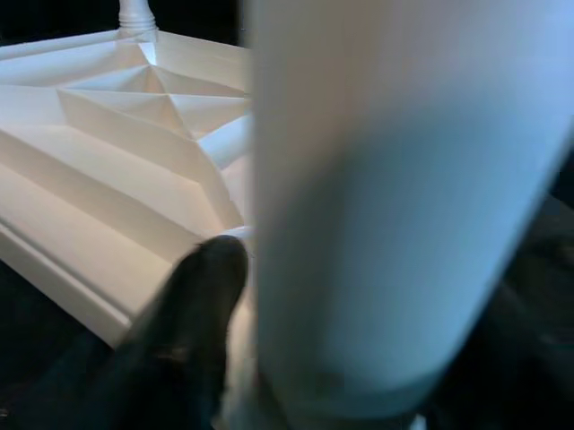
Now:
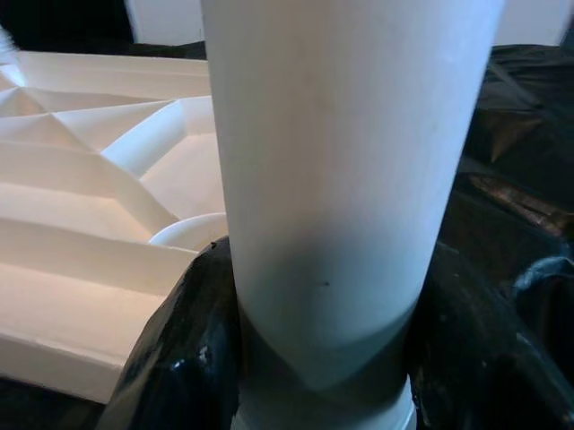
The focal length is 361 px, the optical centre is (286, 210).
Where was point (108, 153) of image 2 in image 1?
[203, 142]
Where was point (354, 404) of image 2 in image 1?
out of view
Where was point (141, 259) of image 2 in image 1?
hidden
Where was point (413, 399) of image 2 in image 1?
out of view
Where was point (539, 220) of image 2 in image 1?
out of view
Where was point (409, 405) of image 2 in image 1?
out of view
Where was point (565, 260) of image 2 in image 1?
out of view
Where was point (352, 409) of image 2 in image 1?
out of view
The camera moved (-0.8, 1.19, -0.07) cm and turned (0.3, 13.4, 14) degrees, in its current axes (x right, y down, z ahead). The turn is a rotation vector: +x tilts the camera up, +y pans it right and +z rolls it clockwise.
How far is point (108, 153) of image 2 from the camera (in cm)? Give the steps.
In image 1: (203, 142)
Lens distortion: small
Corrected for the turn = (203, 142) rotated by (-0.3, -13.4, -14) degrees = (92, 173)
Parallax in y = 173 − 153 = 20 px
Pixels from centre = 173 − 210 = -37 px
Depth = (focal length × move down − pixels from centre × move ahead) / parallax = (361 × 1.19 − (-37) × (-0.07)) / 20 = (429.59 − 2.59) / 20 = 427 / 20 = 21.4 cm
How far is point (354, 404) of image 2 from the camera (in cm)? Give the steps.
In image 1: out of view, so can't triangulate
Estimated depth ≈ 6.8 cm
